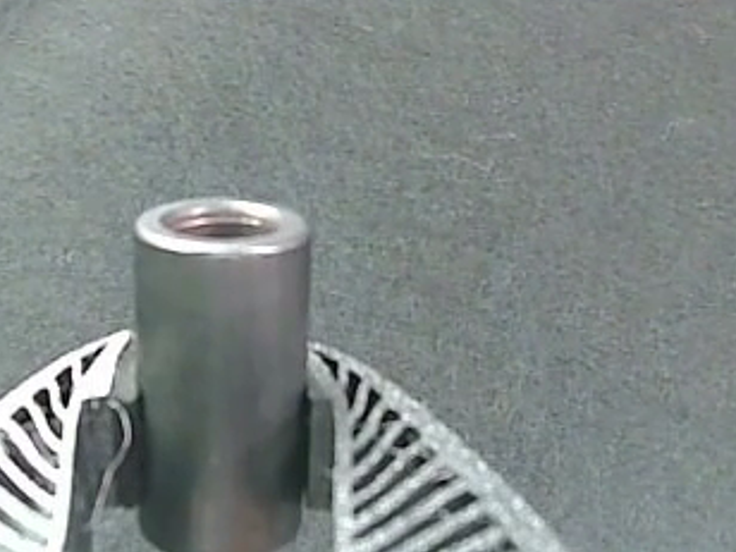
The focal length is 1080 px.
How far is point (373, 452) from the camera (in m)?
0.11
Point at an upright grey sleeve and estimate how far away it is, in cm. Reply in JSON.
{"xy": [223, 369], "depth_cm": 11.7}
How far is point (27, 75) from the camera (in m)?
0.34
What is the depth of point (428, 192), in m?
0.32
